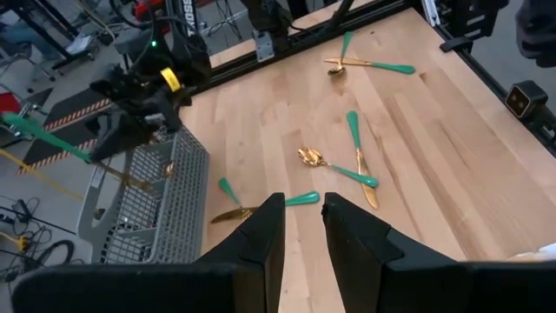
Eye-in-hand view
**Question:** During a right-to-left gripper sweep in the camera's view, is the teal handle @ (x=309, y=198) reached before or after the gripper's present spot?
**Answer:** before

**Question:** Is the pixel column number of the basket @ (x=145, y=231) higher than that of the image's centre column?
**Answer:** no

